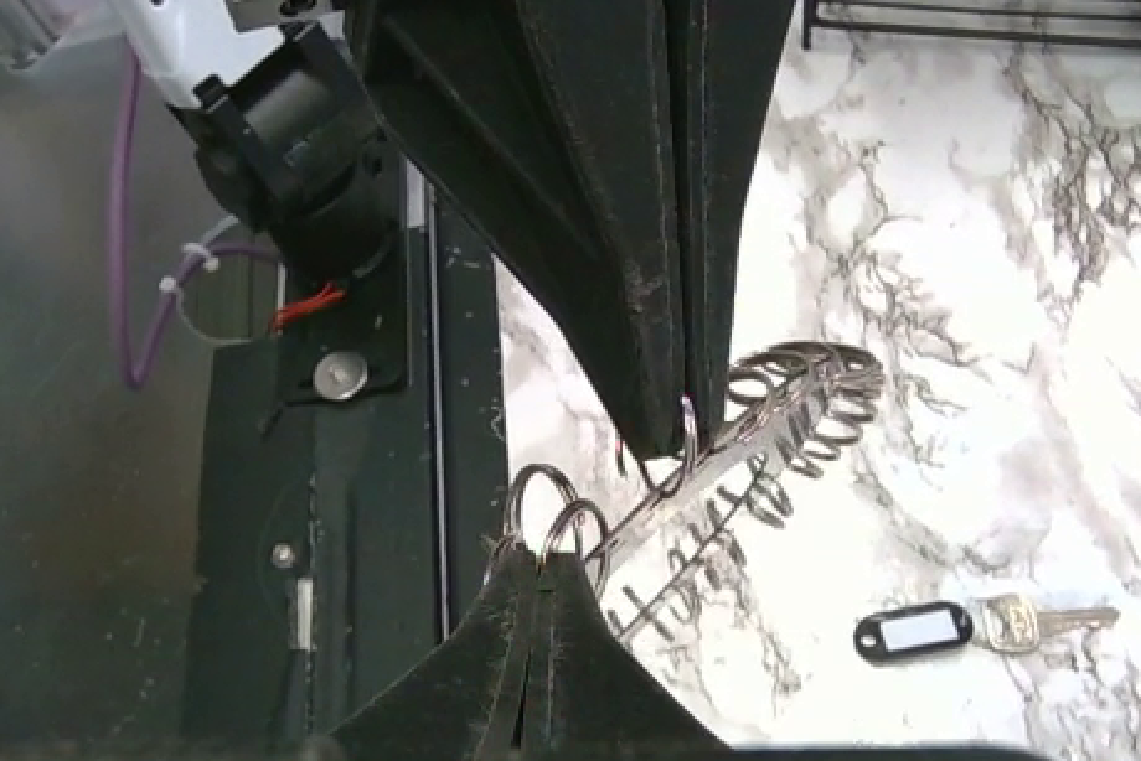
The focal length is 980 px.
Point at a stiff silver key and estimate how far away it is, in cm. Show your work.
Location: (1013, 625)
Edge pixels: (976, 624), (1109, 624)
Size in pixels = 1109 - 976 = 133 px
Actual size ≈ 5.3 cm
Depth = focal length · actual size / size in pixels = 980 · 5.3 / 133 = 39.1 cm
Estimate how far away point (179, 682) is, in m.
0.46
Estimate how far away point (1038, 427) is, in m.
0.44
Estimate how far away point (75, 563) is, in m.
0.50
